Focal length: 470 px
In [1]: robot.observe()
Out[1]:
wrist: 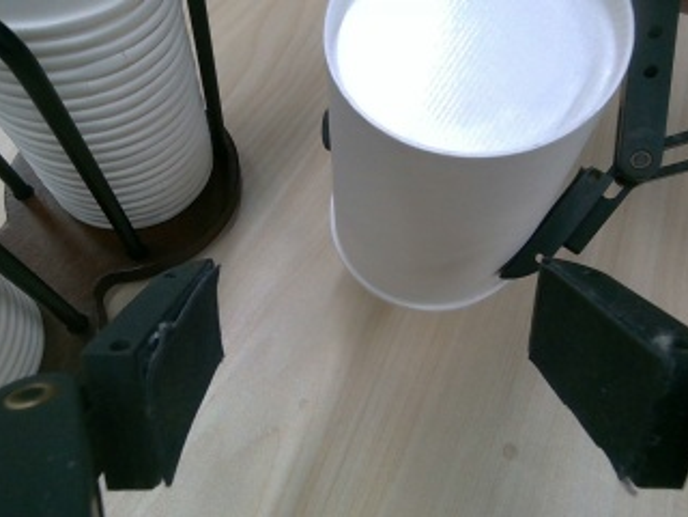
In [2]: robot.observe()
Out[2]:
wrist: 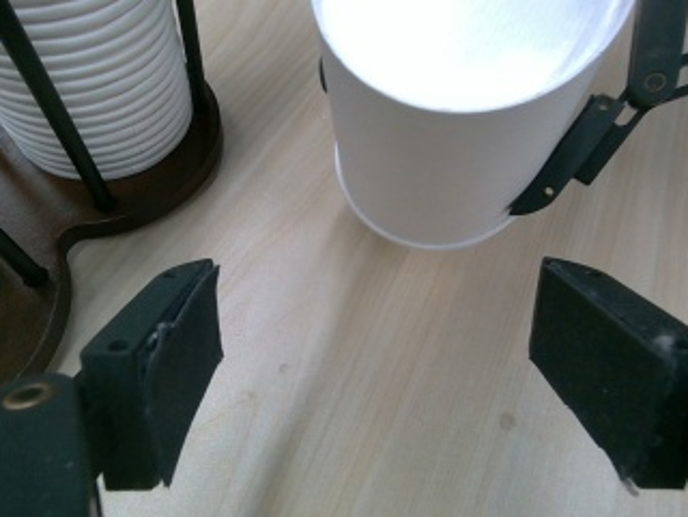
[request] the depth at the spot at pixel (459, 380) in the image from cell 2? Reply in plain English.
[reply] Depth: 18 centimetres.
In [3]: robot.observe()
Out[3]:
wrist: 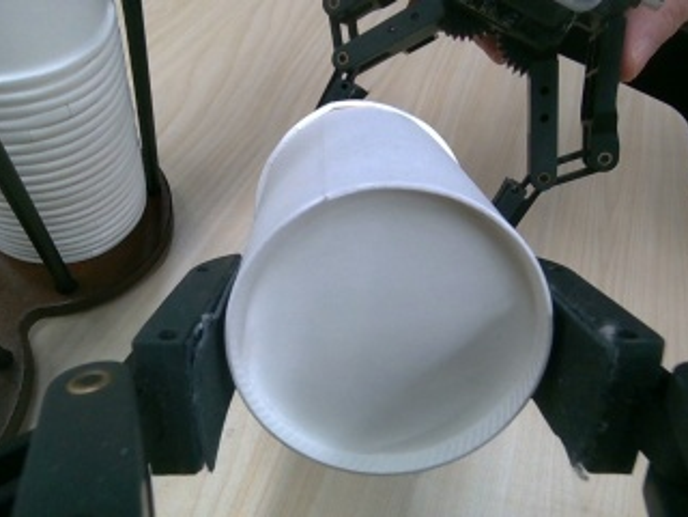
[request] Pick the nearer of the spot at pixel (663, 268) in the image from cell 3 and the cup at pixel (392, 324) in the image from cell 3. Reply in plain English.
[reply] The cup at pixel (392, 324) in the image from cell 3, by the look of it.
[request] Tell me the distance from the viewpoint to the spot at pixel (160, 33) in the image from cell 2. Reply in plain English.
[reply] The depth is 16 centimetres.
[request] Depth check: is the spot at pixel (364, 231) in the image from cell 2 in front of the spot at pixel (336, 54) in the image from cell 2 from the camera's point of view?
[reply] no
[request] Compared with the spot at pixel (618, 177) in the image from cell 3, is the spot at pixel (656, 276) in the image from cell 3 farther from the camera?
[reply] no
